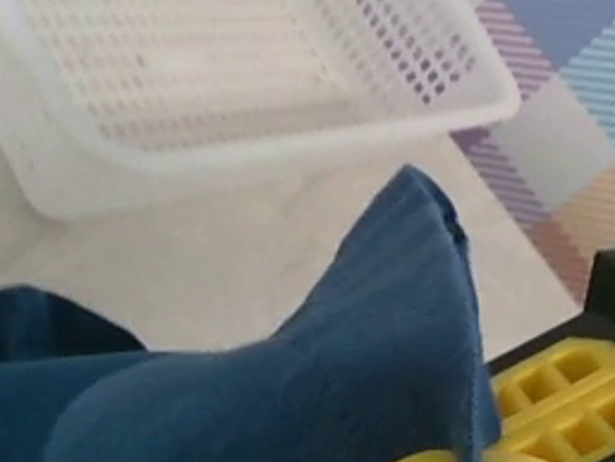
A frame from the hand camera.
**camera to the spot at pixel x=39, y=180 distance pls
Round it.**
47 centimeters

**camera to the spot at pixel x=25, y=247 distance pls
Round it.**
48 centimeters

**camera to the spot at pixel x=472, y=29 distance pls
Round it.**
64 centimeters

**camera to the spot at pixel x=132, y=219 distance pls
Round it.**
52 centimeters

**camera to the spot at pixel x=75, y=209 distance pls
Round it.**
49 centimeters

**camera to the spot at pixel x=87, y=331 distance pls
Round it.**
45 centimeters

